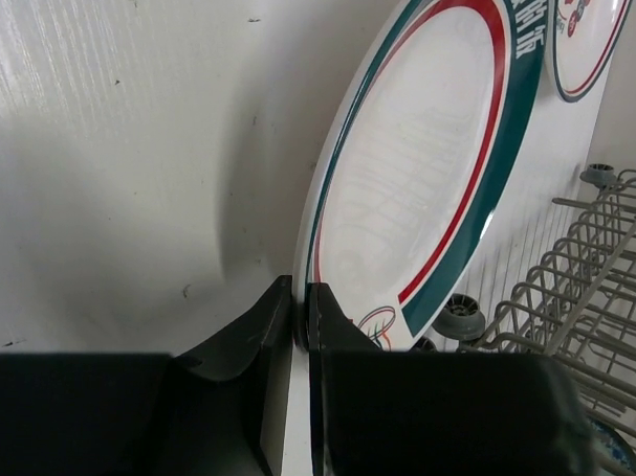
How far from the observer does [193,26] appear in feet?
0.374

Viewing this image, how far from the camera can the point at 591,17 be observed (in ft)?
1.114

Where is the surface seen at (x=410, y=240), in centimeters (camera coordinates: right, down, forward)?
(5.0, 0.1, 22.5)

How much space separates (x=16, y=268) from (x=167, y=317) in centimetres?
4.7

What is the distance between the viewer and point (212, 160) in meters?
0.130

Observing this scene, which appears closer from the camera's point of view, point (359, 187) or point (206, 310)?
point (206, 310)

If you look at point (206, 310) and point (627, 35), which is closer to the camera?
point (206, 310)

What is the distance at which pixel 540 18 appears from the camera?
0.197m

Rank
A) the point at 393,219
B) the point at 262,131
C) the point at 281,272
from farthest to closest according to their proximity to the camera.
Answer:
1. the point at 393,219
2. the point at 281,272
3. the point at 262,131

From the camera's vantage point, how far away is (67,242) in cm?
10.6

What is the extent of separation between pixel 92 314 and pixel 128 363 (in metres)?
0.098

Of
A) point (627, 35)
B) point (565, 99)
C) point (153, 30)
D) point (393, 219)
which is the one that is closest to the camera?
point (153, 30)

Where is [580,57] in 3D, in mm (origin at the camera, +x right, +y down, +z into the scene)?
(217, -149, 337)

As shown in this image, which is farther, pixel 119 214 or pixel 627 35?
pixel 627 35

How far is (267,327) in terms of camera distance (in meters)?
0.095

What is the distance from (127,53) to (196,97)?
0.86 inches

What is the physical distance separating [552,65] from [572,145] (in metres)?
0.223

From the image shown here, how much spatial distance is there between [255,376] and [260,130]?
3.81 inches

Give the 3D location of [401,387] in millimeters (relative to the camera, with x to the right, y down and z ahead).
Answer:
(6, 12, 32)

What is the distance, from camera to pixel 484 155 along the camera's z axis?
0.777 feet

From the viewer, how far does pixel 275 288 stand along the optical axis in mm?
130

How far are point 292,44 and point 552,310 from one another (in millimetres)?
421

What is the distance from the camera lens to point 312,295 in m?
0.123
